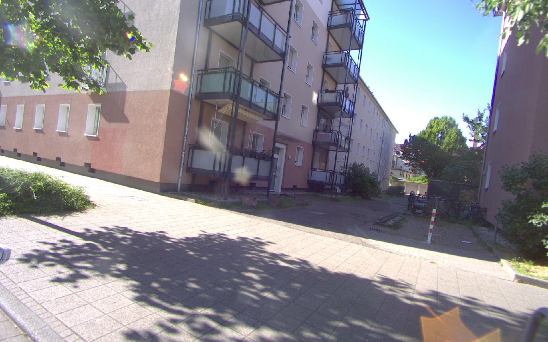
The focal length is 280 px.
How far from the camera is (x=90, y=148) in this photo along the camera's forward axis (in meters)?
12.7

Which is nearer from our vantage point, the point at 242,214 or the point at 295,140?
the point at 242,214

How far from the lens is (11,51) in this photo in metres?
5.57

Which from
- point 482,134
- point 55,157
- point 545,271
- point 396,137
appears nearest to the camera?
point 545,271

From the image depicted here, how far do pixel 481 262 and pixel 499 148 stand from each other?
8495 millimetres

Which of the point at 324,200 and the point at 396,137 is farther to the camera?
the point at 396,137

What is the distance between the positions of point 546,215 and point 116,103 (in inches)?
563

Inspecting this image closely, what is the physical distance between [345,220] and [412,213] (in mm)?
6614

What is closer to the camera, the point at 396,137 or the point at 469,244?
the point at 469,244

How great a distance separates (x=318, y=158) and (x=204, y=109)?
1298 centimetres

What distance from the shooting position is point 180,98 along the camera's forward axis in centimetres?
1056

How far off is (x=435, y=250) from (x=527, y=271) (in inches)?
67.7

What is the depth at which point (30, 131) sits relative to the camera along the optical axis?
16.1 metres

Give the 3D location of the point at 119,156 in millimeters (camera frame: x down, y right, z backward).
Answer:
(-879, -6366, -11503)

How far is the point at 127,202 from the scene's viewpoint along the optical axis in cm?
832

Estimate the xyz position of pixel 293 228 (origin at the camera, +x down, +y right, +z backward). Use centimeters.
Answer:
(130, 51, -762)

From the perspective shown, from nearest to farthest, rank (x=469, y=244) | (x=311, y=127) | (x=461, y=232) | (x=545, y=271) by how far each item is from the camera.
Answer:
(x=545, y=271), (x=469, y=244), (x=461, y=232), (x=311, y=127)

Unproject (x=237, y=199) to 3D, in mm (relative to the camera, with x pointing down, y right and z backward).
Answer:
(801, -1524, -11219)

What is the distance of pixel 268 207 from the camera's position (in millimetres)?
10698

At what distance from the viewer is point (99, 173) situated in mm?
12574

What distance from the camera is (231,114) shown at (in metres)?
11.8

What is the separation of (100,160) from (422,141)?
45.3m

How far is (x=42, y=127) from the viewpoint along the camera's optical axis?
1539cm
